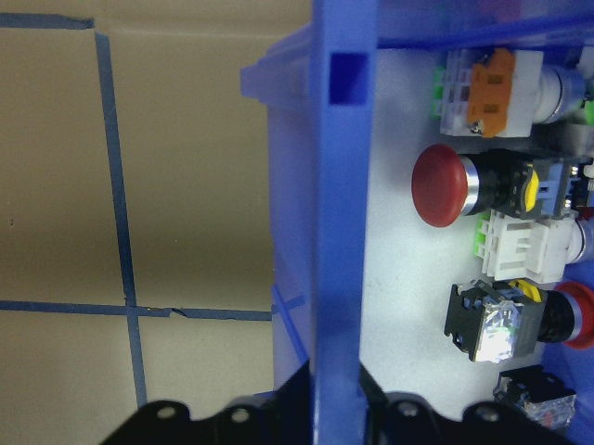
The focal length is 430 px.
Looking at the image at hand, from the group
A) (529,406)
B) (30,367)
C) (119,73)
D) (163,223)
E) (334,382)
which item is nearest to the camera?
(334,382)

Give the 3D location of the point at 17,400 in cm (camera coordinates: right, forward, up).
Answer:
(-28.4, 42.6, -17.9)

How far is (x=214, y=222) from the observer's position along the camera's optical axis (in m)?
0.361

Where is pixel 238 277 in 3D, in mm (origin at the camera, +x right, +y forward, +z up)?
(-55, 377, -49)

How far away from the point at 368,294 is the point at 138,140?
22.0cm

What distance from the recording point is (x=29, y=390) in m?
0.422

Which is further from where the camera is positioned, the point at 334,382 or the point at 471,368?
the point at 471,368

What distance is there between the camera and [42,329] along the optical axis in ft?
1.308

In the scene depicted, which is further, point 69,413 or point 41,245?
point 69,413

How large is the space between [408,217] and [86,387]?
36.4 centimetres

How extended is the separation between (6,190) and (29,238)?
44 millimetres

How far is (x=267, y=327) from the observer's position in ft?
1.283

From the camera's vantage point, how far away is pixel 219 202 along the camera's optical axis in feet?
1.167

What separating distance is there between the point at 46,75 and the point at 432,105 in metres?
0.287

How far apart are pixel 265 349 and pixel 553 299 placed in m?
0.249

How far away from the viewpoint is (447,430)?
10.4cm

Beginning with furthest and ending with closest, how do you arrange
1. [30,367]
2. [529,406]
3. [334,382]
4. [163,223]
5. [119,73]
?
[30,367], [163,223], [119,73], [529,406], [334,382]

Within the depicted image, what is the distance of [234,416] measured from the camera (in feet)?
0.354

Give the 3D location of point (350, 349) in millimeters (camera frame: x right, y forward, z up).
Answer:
(11, 98, -29)

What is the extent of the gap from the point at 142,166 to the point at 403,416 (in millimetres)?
301

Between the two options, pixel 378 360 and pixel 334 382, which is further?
pixel 378 360

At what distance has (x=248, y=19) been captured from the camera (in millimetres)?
312

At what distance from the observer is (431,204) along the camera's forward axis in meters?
0.216
